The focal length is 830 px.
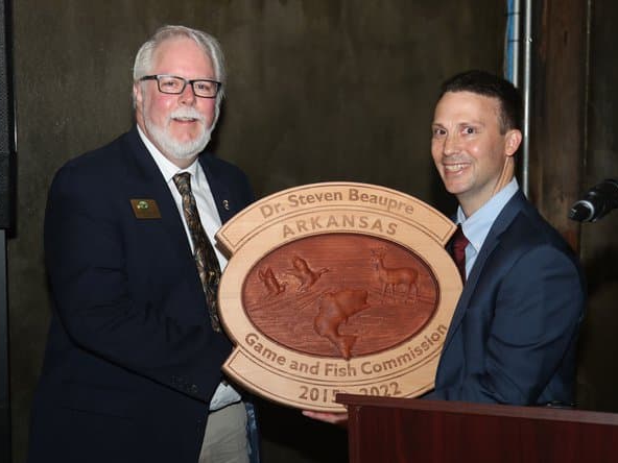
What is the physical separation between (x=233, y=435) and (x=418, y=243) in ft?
2.56

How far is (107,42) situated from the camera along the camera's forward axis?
282 cm

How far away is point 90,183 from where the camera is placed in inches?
74.8

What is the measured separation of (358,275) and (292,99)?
1439mm

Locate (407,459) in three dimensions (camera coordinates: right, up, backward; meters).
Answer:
(0.15, -0.36, -1.31)

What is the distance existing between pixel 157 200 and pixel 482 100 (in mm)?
780

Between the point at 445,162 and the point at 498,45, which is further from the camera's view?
the point at 498,45

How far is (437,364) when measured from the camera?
1785 millimetres

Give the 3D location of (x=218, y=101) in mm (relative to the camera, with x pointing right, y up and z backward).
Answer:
(-230, 332, -2127)

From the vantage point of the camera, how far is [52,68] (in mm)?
2778

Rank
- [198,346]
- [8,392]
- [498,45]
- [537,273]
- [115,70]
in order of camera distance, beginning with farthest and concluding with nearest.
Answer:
[498,45], [115,70], [8,392], [198,346], [537,273]

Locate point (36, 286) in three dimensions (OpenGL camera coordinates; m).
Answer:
(-0.94, -0.19, -2.86)

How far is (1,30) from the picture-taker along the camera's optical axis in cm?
223

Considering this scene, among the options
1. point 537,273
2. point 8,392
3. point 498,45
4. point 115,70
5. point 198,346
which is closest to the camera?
point 537,273

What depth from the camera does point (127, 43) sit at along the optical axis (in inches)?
112

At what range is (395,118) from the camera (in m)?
3.28

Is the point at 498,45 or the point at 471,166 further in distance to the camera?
the point at 498,45

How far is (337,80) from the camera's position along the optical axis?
3170 millimetres

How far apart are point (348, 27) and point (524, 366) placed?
1.93 meters

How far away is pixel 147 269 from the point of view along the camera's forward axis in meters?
1.90

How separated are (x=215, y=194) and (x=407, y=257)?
0.61 metres

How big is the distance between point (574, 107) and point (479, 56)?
1.42 feet

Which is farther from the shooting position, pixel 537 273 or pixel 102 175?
pixel 102 175
